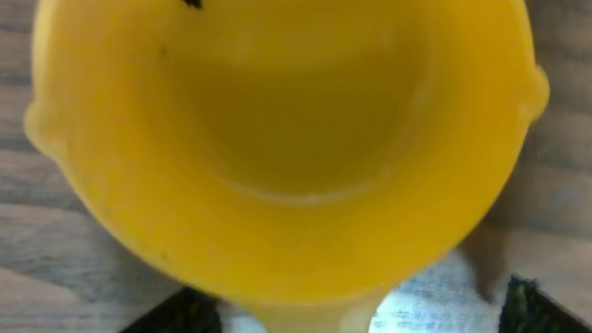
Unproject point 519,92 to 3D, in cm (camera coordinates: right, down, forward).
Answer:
(3.3, -1.1, 6.2)

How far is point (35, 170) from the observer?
0.326 ft

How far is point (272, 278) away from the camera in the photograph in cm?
7.6

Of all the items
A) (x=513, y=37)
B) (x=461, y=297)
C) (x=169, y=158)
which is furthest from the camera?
(x=461, y=297)

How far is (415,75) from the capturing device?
0.273ft

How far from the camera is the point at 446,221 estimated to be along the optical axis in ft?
0.237

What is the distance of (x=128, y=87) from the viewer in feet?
0.252

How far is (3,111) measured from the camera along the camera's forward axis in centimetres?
9.6

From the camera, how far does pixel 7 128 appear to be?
0.097m

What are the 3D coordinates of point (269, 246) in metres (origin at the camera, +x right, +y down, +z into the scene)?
(-0.004, 0.014, 0.081)

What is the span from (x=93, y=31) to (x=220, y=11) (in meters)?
0.023

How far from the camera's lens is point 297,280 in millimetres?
76

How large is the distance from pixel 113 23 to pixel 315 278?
5.0 centimetres

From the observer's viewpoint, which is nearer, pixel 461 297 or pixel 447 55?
pixel 447 55

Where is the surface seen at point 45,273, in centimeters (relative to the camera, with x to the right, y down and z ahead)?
(-5.2, 2.3, 10.5)

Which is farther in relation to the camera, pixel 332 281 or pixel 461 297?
pixel 461 297

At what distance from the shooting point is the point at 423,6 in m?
0.076

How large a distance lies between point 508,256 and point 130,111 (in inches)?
3.29

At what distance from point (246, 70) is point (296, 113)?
1.2cm

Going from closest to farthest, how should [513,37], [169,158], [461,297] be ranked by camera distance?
[513,37]
[169,158]
[461,297]

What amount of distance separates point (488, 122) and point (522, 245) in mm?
45
